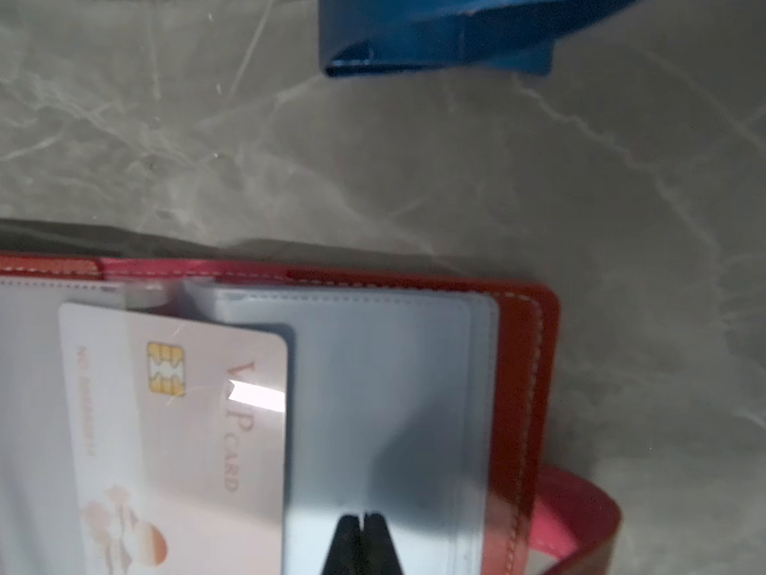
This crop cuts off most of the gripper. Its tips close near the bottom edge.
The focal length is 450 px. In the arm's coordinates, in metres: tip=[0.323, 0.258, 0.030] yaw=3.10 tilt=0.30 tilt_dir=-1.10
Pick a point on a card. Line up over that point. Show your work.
Card: pixel (177, 470)
Going straight down, the gripper lands at: (351, 512)
Error right in the picture ≈ -0.043 m
Error up in the picture ≈ 0.005 m
Picture right, in the arm's axes = (cos(yaw), sin(yaw)) = (cos(3.10), sin(3.10)) = (-0.999, 0.042)
Picture up, in the arm's axes = (-sin(yaw), cos(yaw)) = (-0.042, -0.999)
Move = error right × picture right + error up × picture up = -0.043 × (-0.999, 0.042) + 0.005 × (-0.042, -0.999) = (0.043, -0.007) m
New position = tip + move = (0.323, 0.258) + (0.043, -0.007) = (0.366, 0.251) m
Length of the move = √(0.043² + (-0.007)²) = 0.044 m
Lined up to begin with (within 0.02 m)? 0.044 ≥ 0.02, so no
